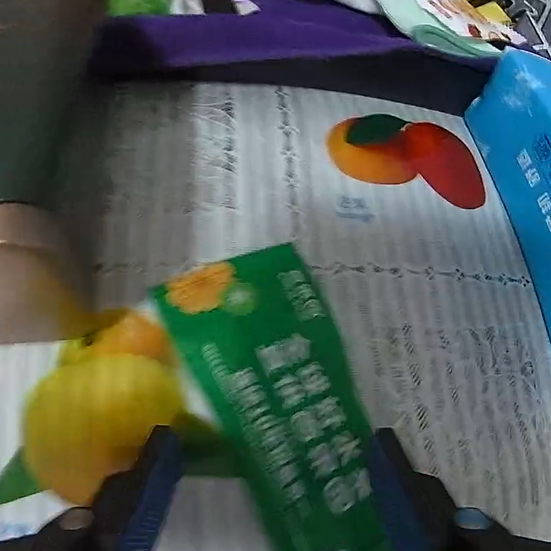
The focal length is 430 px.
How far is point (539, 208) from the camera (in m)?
0.16
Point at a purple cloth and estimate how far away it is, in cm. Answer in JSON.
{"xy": [289, 27], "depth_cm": 14.6}
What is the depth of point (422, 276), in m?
0.16
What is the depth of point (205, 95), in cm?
17.0
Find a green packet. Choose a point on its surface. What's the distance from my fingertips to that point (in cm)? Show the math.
Where the fingertips would meet: pixel (272, 439), depth ≈ 13.1 cm
Green packet: pixel (251, 327), depth ≈ 13.9 cm
Forward = object depth − fingertip depth = 13.9 − 13.1 = 0.8 cm
Right of the fingertips ≈ -0.7 cm
Down from the fingertips ≈ -3.5 cm
Total distance = √(forward² + right² + down²) = √(0.8² + (-0.7)² + (-3.5)²) = 3.7 cm
